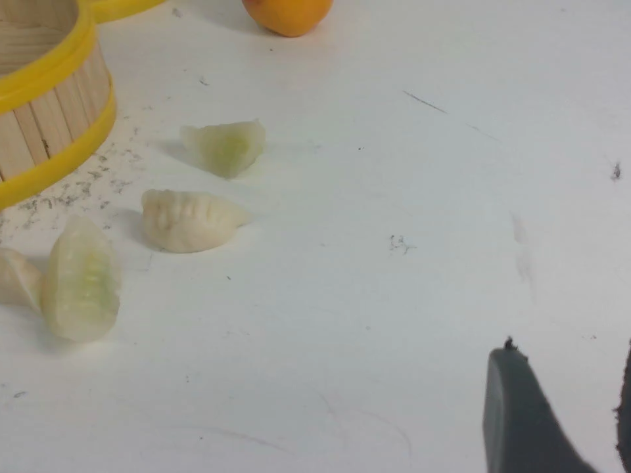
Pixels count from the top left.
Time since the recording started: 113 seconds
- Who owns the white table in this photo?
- I can't tell who owns the table from a photo.
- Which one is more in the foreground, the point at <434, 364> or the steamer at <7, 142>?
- The point at <434, 364>
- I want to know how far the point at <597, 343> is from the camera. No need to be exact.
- 259 millimeters
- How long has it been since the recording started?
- 113 seconds
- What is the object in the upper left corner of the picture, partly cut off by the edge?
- A yellow-rimmed steamer basket
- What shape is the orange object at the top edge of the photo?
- It looks rounded, like part of a ball.
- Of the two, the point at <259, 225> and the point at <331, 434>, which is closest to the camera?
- The point at <331, 434>
